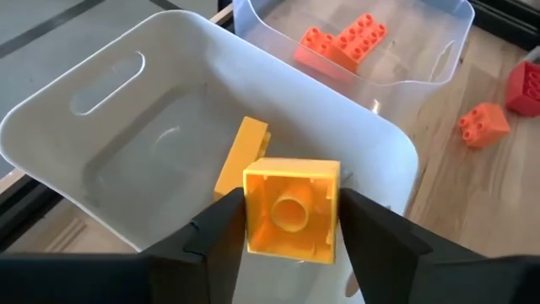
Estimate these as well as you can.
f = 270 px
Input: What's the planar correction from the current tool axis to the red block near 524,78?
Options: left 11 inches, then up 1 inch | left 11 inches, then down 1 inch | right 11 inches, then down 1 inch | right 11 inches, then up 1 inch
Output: right 11 inches, then up 1 inch
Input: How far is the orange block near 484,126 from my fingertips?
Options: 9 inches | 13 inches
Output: 9 inches
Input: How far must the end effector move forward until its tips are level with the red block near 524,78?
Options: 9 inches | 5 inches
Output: 9 inches
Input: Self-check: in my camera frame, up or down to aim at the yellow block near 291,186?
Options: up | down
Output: up
